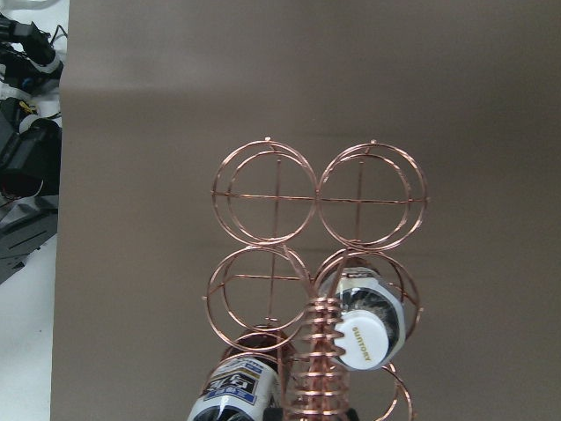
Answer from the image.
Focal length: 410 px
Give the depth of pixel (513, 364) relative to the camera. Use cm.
about 53.2cm
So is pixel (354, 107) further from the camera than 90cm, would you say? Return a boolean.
false
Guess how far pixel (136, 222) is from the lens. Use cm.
about 57.7cm
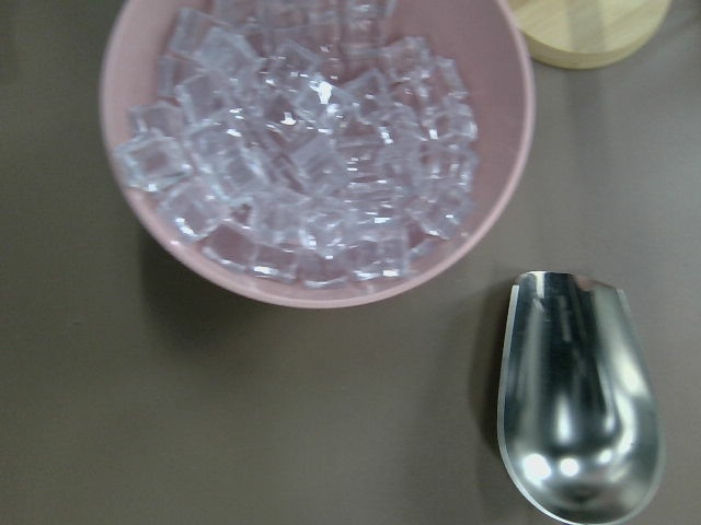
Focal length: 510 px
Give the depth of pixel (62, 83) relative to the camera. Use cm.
about 32.7cm
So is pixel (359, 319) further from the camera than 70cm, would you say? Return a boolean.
false
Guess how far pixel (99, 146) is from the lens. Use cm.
about 32.4cm
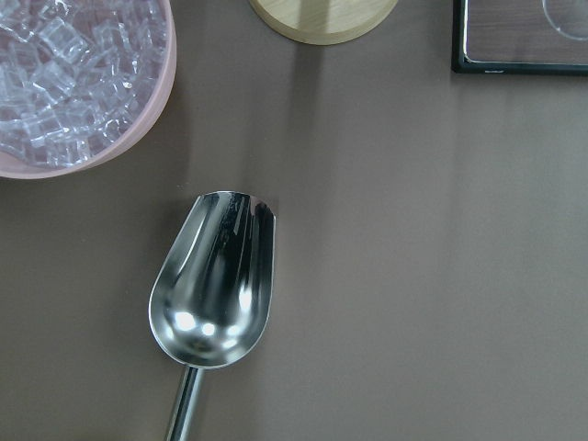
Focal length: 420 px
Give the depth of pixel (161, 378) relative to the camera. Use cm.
about 39.2cm
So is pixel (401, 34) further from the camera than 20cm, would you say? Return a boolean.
true
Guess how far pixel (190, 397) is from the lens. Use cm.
about 34.6cm
